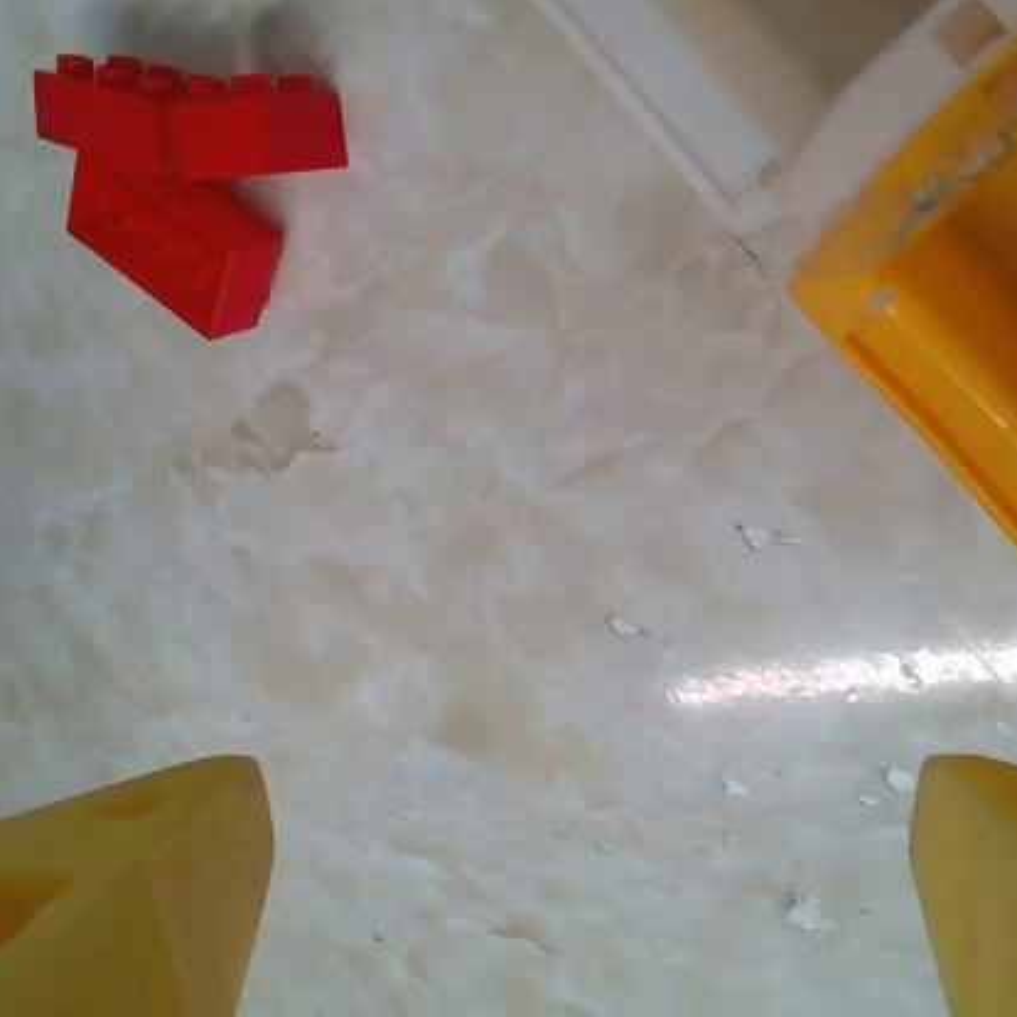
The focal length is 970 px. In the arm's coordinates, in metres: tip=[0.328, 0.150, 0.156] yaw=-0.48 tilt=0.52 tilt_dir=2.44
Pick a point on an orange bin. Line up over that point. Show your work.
Orange bin: pixel (978, 367)
Spot straight below the gripper: (908, 402)
Gap right in the image ≈ 0.018 m
Gap up in the image ≈ 0.021 m
Image right, in the arm's axes = (cos(yaw), sin(yaw)) = (cos(-0.48), sin(-0.48)) = (0.887, -0.462)
Image up, in the arm's axes = (-sin(yaw), cos(yaw)) = (0.462, 0.887)
Move = gap right × image right + gap up × image up = 0.018 × (0.887, -0.462) + 0.021 × (0.462, 0.887) = (0.026, 0.010) m
Goal = tip + move = (0.328, 0.150) + (0.026, 0.010) = (0.354, 0.160) m
Distance to move = √(0.026² + 0.010²) = 0.028 m
Lined up before moving (within 0.02 m)? 0.028 ≥ 0.02, so no
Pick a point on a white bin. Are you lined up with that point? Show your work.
White bin: pixel (635, 23)
Spot straight below the gripper: (908, 402)
Gap right in the image ≈ -0.048 m
Gap up in the image ≈ 0.077 m
Image right, in the arm's axes = (cos(yaw), sin(yaw)) = (cos(-0.48), sin(-0.48)) = (0.887, -0.462)
Image up, in the arm's axes = (-sin(yaw), cos(yaw)) = (0.462, 0.887)
Move = gap right × image right + gap up × image up = -0.048 × (0.887, -0.462) + 0.077 × (0.462, 0.887) = (-0.007, 0.090) m
Goal = tip + move = (0.328, 0.150) + (-0.007, 0.090) = (0.321, 0.240) m
Distance to move = √((-0.007)² + 0.090²) = 0.090 m
Lined up (within 0.02 m)? 0.090 ≥ 0.02, so no
